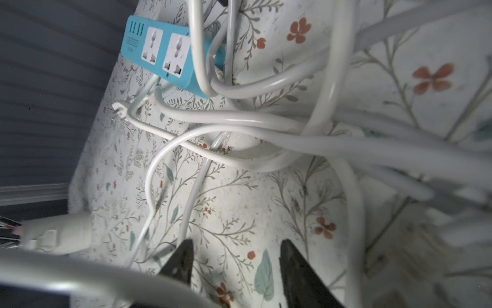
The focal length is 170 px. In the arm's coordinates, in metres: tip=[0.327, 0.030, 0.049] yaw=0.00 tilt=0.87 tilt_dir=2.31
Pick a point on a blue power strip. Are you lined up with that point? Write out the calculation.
Blue power strip: at (160, 50)
Spot straight below the gripper: (273, 232)
Gap right in the image ≈ -0.105 m
Gap up in the image ≈ 0.158 m
Image right, in the arm's axes = (cos(yaw), sin(yaw)) = (cos(0.00), sin(0.00)) = (1.000, 0.000)
Image up, in the arm's axes = (-sin(yaw), cos(yaw)) = (0.000, 1.000)
Move = gap right · image right + gap up · image up = -0.105 · (1.000, 0.000) + 0.158 · (0.000, 1.000) = (-0.105, 0.158) m
Goal = tip + move = (0.327, 0.030) + (-0.105, 0.158) = (0.222, 0.188) m
Distance to move = √((-0.105)² + 0.158²) = 0.190 m
Lined up (within 0.02 m)? 0.190 ≥ 0.02, so no
